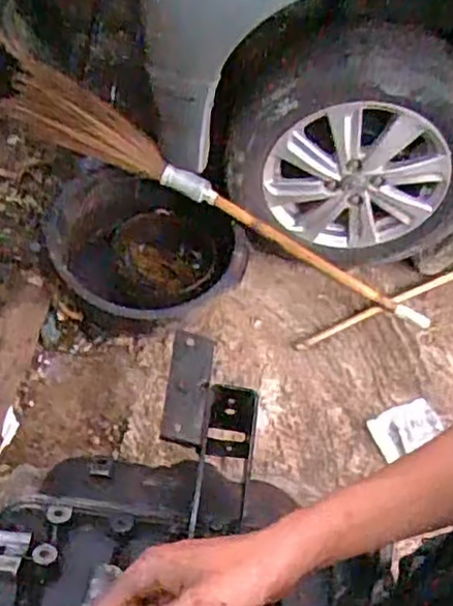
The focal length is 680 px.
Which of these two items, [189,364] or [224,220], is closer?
[189,364]

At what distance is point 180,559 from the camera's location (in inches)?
16.12

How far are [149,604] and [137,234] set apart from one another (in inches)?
48.90

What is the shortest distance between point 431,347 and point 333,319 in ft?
0.778

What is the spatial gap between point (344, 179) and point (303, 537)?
1171mm

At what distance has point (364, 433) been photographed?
1.476 meters

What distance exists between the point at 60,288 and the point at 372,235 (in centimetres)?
73.6

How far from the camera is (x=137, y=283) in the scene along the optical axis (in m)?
1.628

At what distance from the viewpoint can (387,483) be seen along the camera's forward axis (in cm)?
42.9

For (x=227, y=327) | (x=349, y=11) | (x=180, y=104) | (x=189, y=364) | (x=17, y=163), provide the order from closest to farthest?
1. (x=189, y=364)
2. (x=349, y=11)
3. (x=180, y=104)
4. (x=227, y=327)
5. (x=17, y=163)

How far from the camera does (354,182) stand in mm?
1500

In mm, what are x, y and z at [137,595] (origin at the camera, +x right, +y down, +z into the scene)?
(-57, 186, 413)

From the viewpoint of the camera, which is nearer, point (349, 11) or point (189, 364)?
point (189, 364)

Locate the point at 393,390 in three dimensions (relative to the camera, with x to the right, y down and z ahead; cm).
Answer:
(37.8, 20.0, 153.1)

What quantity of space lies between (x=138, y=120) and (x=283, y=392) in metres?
0.674

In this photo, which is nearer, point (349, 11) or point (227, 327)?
point (349, 11)

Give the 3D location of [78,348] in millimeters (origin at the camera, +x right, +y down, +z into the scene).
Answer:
(-336, 106, 1523)

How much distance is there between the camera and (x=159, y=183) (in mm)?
1566

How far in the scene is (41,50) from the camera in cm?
174.1

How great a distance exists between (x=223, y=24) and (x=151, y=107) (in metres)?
0.231

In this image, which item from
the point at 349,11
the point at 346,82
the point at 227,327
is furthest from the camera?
the point at 227,327

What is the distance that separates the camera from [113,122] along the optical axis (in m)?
1.512

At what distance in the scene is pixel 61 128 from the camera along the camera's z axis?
1.518 metres
